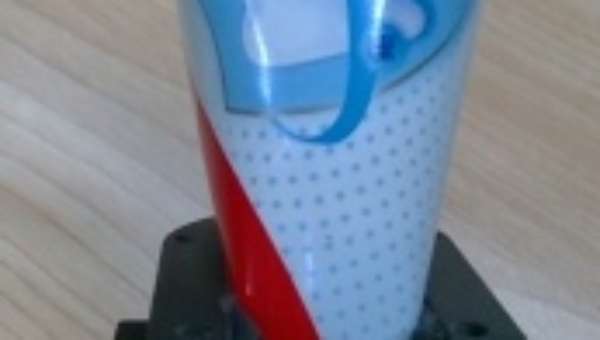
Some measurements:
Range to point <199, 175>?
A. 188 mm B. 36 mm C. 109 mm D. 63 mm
A
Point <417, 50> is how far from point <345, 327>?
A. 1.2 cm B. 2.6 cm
B
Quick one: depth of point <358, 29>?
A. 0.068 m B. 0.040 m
A
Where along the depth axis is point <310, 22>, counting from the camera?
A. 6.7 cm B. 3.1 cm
A
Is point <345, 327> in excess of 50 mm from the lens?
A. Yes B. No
A
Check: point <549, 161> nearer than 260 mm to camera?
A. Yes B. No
A
